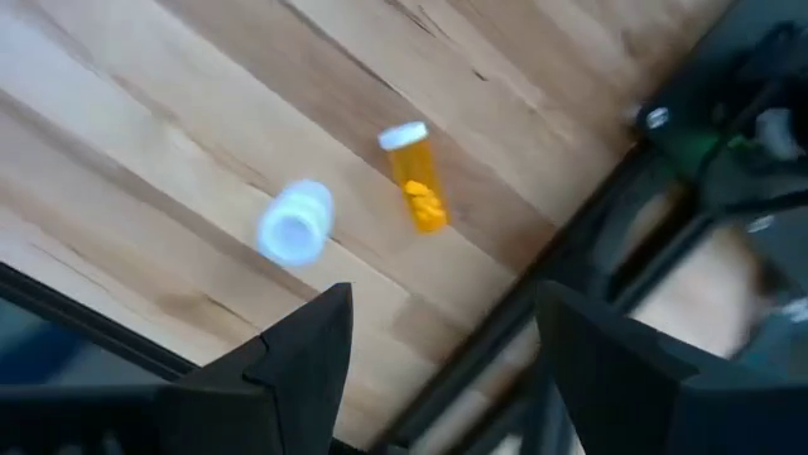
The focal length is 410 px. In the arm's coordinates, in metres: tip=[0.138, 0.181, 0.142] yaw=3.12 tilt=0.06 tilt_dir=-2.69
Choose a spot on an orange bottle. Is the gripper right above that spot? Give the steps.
Orange bottle: pixel (402, 139)
Spot straight below the gripper: (417, 180)
Offset right in the image ≈ -0.010 m
Offset up in the image ≈ 0.025 m
Image right, in the arm's axes = (cos(yaw), sin(yaw)) = (cos(3.12), sin(3.12)) = (-1.000, 0.022)
Image up, in the arm's axes = (-sin(yaw), cos(yaw)) = (-0.022, -1.000)
Move = offset right × image right + offset up × image up = -0.010 × (-1.000, 0.022) + 0.025 × (-0.022, -1.000) = (0.009, -0.025) m
New position = tip + move = (0.138, 0.181) + (0.009, -0.025) = (0.147, 0.156) m
Length of the move = √(0.009² + (-0.025)²) = 0.027 m
Lined up (within 0.02 m)? 0.027 ≥ 0.02, so no
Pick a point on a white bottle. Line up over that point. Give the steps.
White bottle: pixel (296, 223)
Spot straight below the gripper: (417, 180)
Offset right in the image ≈ -0.061 m
Offset up in the image ≈ -0.007 m
Image right, in the arm's axes = (cos(yaw), sin(yaw)) = (cos(3.12), sin(3.12)) = (-1.000, 0.022)
Image up, in the arm's axes = (-sin(yaw), cos(yaw)) = (-0.022, -1.000)
Move = offset right × image right + offset up × image up = -0.061 × (-1.000, 0.022) + (-0.007) × (-0.022, -1.000) = (0.061, 0.006) m
New position = tip + move = (0.138, 0.181) + (0.061, 0.006) = (0.199, 0.187) m
Length of the move = √(0.061² + 0.006²) = 0.061 m
Lined up already (within 0.02 m)? 0.061 ≥ 0.02, so no
